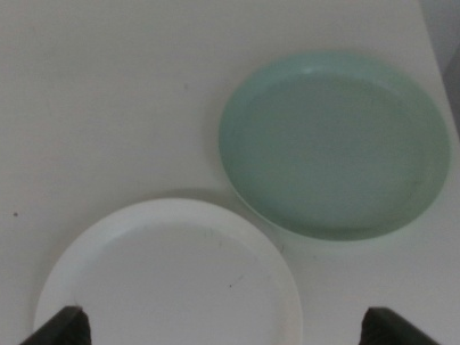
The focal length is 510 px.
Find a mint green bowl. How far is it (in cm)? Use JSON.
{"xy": [335, 146], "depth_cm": 43.4}
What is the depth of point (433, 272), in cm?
38.0
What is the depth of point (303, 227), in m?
0.399
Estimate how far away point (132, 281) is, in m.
0.387
